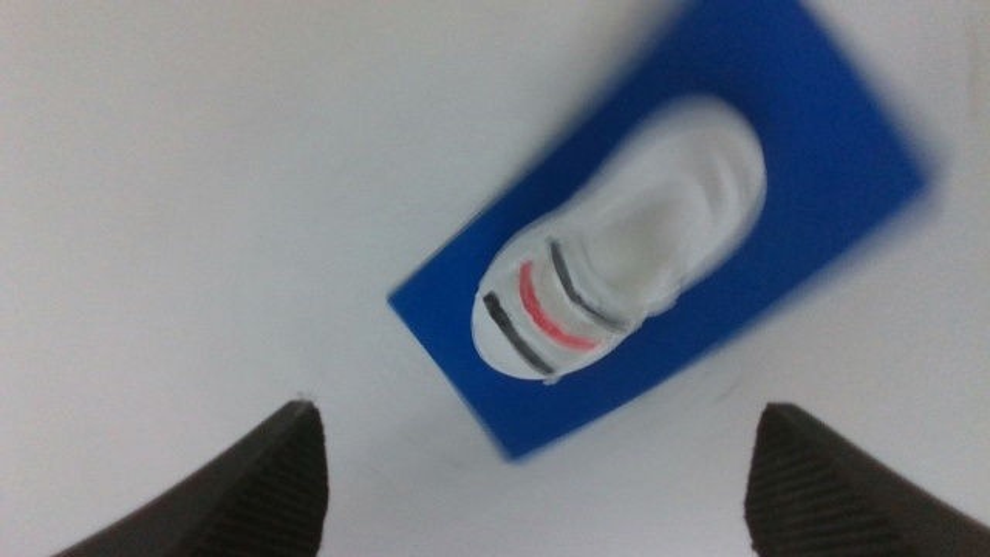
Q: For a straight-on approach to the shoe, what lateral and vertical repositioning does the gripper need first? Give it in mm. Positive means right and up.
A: [+36, +0]
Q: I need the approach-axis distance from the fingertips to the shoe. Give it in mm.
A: 120
